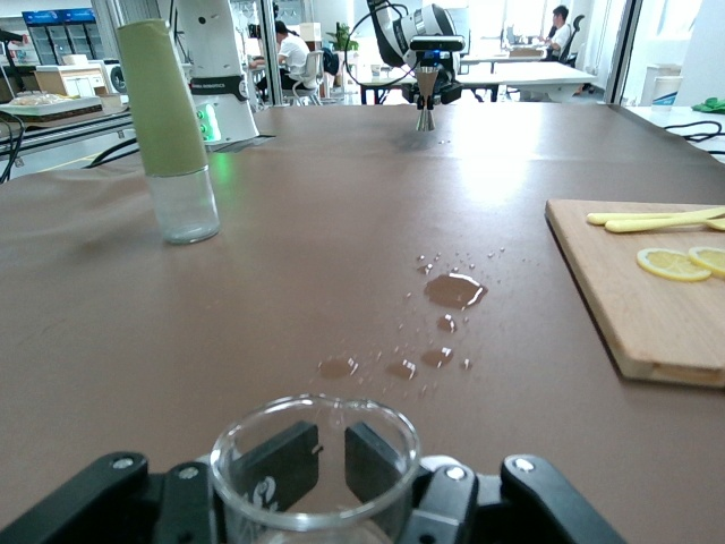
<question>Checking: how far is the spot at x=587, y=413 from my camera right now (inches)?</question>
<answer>Around 10.6in.</answer>
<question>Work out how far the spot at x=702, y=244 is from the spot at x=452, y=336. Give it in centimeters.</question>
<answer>Around 29.3cm.</answer>
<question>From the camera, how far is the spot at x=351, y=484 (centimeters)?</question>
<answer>Around 14.1cm.</answer>
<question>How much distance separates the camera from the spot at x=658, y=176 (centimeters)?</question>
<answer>Around 71.0cm.</answer>
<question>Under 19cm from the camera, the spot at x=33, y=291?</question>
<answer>No.</answer>
